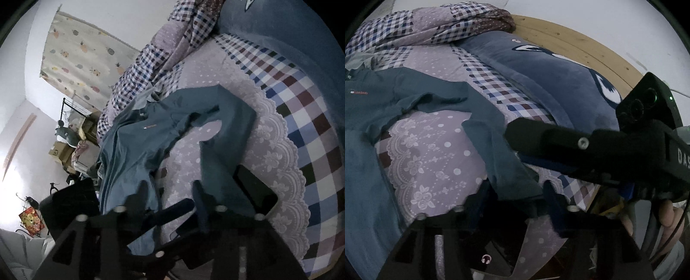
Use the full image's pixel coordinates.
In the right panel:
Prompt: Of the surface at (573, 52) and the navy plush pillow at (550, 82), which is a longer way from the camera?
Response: the surface at (573, 52)

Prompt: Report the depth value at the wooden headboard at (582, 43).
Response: 47.6 centimetres

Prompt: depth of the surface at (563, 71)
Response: 31.8 centimetres

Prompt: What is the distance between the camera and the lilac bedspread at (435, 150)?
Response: 16.8 centimetres

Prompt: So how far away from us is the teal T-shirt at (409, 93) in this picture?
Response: 20.6 centimetres

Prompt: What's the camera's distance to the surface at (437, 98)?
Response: 22.6 centimetres

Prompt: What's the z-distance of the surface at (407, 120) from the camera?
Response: 17.4 centimetres

